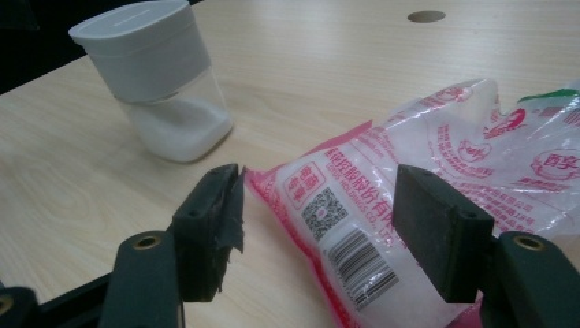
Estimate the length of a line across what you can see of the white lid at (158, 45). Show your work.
Actual span ≈ 7.5 cm
Endpoints: (98, 68), (197, 32)
Span in the image = √((197 - 98)² + (68 - 32)²) = 105 px
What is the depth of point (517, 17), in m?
0.366
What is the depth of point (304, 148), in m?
0.254
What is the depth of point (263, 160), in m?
0.253
